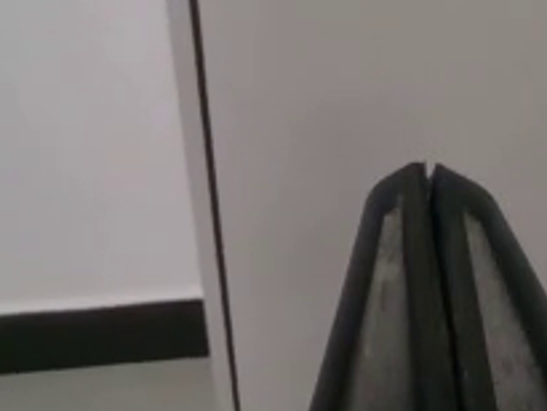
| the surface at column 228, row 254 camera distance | 46.8 centimeters |
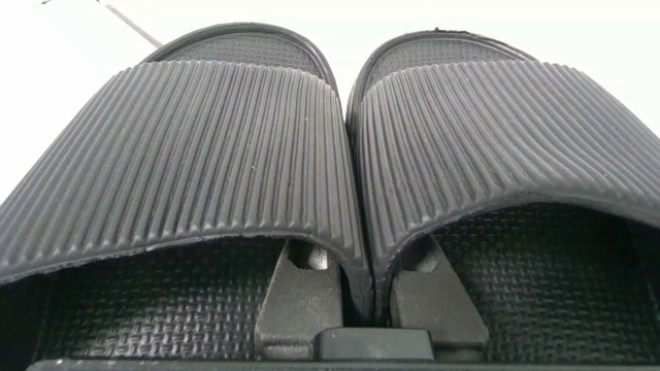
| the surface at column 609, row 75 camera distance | 34.9 centimeters |
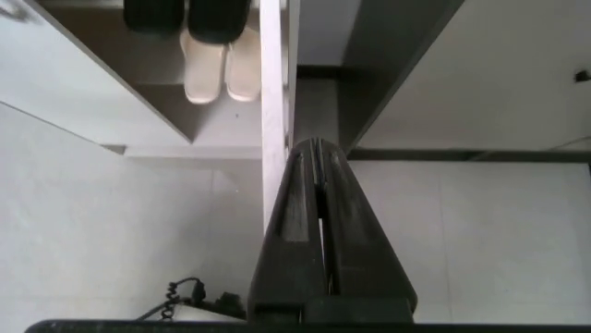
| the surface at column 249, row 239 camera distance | 102.6 centimeters |
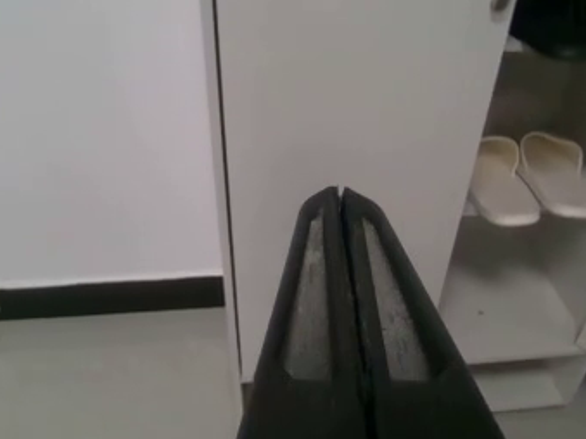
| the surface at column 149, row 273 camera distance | 107.0 centimeters |
